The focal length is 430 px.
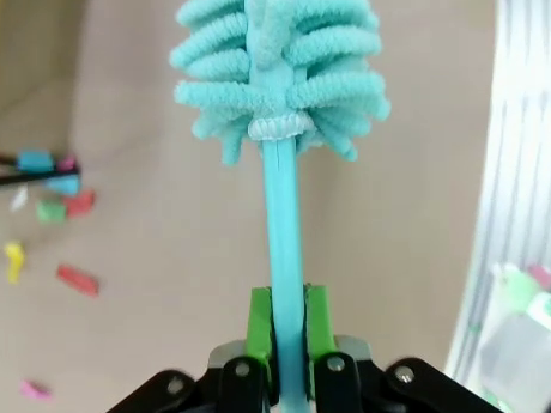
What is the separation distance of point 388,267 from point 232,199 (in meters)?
0.158

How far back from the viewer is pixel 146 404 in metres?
0.093

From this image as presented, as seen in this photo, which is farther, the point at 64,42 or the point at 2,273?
the point at 2,273

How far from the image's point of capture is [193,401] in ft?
0.322

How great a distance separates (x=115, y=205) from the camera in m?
0.407

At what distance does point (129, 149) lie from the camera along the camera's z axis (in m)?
0.398

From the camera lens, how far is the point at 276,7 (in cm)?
10.4

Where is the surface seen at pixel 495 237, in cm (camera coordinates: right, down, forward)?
(28.7, 4.3, 52.0)

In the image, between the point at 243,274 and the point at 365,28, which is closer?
the point at 365,28

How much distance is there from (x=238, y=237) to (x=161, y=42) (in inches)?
7.83

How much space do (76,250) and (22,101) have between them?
0.172m

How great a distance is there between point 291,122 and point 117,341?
39.5cm

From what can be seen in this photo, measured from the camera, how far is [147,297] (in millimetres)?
416

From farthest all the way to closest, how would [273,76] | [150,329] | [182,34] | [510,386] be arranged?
[510,386]
[150,329]
[182,34]
[273,76]

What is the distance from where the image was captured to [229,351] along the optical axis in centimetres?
11.6

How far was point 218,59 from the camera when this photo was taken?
0.372ft

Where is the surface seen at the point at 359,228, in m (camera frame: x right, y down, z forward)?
(0.077, 0.020, 0.391)

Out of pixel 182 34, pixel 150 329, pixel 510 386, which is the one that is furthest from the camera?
pixel 510 386

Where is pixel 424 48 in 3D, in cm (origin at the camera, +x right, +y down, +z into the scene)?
(13.7, -14.3, 36.4)

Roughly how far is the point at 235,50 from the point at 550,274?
567 millimetres

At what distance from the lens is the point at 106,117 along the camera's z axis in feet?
1.300

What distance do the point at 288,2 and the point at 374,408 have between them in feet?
0.345

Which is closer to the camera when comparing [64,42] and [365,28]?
[365,28]
